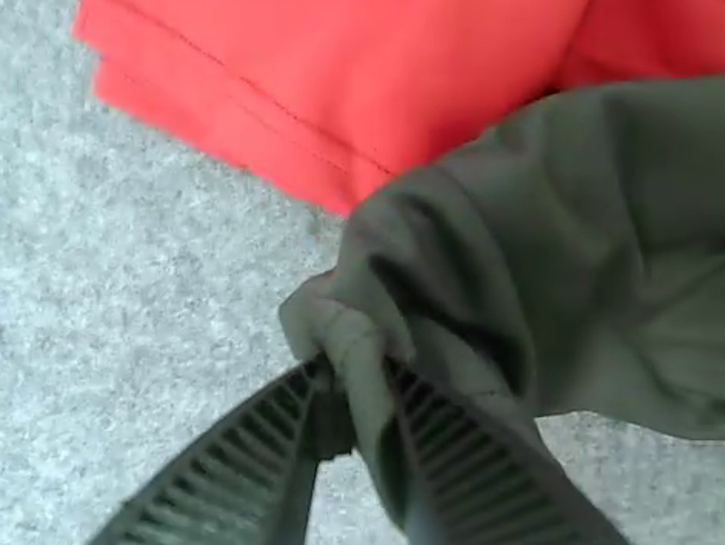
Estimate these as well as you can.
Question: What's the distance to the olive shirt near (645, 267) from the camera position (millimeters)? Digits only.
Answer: 176

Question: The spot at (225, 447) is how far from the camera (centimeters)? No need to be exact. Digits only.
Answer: 10

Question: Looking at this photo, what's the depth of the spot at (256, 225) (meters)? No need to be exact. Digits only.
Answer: 0.24

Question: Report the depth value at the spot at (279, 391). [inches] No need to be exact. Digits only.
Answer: 5

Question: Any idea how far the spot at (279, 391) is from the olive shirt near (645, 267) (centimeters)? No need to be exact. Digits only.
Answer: 11

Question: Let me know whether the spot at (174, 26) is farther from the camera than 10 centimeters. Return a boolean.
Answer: True

